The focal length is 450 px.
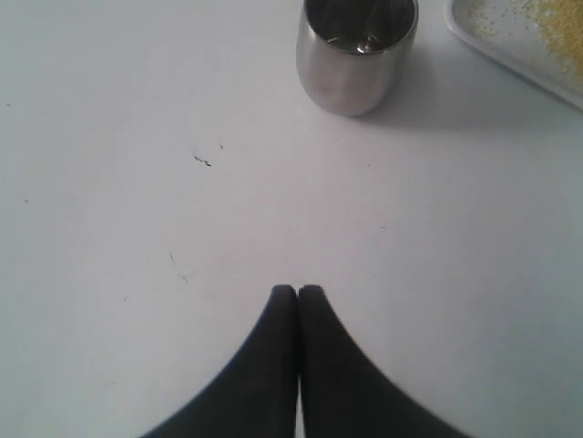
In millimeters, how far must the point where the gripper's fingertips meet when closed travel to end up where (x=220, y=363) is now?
164

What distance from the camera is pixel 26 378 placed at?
0.259 meters

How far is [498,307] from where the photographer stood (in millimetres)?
279

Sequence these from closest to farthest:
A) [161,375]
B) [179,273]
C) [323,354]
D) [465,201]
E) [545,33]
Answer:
[323,354]
[161,375]
[179,273]
[465,201]
[545,33]

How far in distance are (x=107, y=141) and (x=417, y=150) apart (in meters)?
0.221

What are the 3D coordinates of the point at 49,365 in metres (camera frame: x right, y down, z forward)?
(-0.139, 0.096, 0.262)

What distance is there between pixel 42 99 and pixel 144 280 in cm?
16.2

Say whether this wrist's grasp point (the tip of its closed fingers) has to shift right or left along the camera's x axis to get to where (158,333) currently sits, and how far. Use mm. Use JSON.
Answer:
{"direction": "left", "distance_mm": 80}

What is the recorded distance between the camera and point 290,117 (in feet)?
1.085

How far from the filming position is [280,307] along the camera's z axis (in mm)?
101

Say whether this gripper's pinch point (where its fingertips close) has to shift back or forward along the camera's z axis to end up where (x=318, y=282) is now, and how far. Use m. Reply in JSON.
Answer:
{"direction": "forward", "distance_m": 0.164}

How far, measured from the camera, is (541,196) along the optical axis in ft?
1.016

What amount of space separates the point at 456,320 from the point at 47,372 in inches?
9.55

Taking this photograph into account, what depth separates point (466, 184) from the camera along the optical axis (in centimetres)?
31.2

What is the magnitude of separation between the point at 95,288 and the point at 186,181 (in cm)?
8.9

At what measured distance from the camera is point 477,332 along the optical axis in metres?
0.273

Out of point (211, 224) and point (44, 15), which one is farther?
point (44, 15)

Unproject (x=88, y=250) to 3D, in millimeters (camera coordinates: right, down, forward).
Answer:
(-128, 33, 289)

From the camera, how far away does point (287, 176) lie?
0.312 m

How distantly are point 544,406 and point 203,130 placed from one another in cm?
27.5

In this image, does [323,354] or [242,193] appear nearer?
[323,354]

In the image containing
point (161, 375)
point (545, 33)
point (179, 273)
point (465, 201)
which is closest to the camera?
point (161, 375)

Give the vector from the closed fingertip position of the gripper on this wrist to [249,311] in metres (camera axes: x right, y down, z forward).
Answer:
(-0.027, 0.037, 0.156)

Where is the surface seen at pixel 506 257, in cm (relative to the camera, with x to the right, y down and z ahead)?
(14.0, 3.8, 29.2)

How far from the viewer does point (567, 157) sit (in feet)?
1.056

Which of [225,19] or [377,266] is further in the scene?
[225,19]
